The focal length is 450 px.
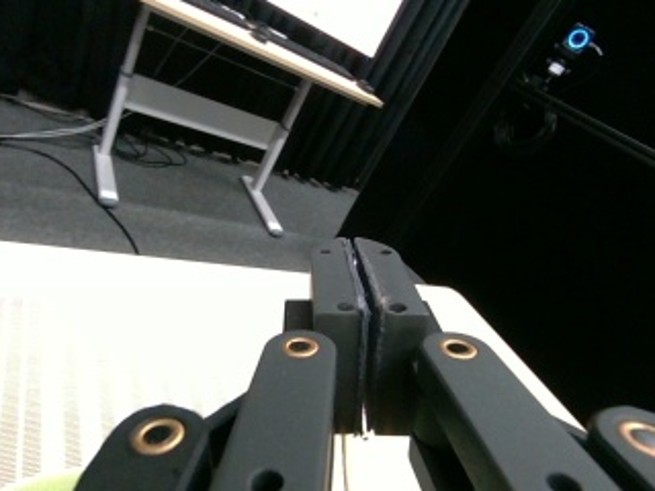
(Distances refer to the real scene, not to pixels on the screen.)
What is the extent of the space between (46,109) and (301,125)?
1.290 meters

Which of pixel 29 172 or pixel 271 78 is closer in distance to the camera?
pixel 29 172

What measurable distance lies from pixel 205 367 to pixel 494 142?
162.5 centimetres

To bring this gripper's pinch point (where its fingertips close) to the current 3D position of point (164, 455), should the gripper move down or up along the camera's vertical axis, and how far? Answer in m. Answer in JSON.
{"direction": "down", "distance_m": 0.016}

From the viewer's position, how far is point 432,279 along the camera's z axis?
1869mm

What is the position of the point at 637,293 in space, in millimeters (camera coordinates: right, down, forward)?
(881, 137, 1287)

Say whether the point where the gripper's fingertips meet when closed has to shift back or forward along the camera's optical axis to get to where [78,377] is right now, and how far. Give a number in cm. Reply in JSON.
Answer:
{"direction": "forward", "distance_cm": 20.5}

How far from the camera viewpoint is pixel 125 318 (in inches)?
15.18

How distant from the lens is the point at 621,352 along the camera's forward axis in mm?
1296

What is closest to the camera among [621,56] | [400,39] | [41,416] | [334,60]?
[41,416]

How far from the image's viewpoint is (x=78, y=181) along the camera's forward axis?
5.530 ft

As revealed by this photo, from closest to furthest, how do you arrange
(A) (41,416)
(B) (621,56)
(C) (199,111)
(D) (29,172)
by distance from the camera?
(A) (41,416) → (B) (621,56) → (D) (29,172) → (C) (199,111)

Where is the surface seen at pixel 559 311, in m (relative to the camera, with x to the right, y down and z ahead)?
(0.745, 0.214, 1.447)

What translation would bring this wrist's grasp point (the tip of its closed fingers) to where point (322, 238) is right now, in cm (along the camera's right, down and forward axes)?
(-3.3, -4.4, 219.8)

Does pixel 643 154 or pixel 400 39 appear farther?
pixel 400 39

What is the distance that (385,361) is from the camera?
0.079 m

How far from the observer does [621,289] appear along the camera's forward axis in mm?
1321

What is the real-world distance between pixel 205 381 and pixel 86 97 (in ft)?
6.956

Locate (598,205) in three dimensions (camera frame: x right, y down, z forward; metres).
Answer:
(0.843, -0.124, 1.406)

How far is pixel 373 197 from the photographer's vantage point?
5.817ft

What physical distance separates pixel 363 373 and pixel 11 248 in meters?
0.419

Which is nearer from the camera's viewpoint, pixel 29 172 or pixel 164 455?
pixel 164 455

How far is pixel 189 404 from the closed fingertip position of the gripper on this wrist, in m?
0.287

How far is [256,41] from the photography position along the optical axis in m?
1.541

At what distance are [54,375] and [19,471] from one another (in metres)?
0.072

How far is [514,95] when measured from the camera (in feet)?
5.413

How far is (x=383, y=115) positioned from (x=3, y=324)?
262.8 cm
